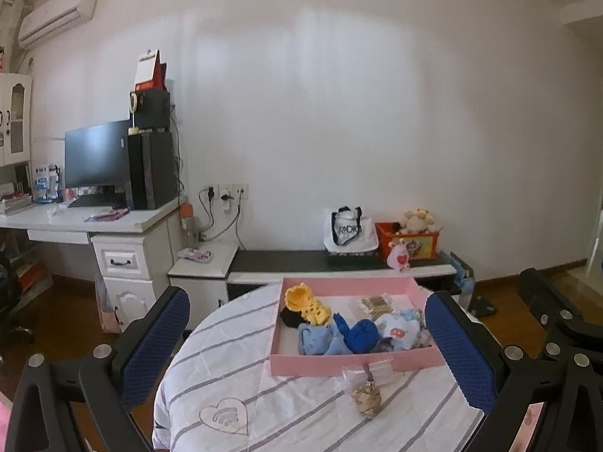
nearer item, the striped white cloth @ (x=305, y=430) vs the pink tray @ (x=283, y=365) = striped white cloth
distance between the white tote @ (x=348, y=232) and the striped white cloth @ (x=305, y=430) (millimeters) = 1244
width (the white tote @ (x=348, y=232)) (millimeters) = 274
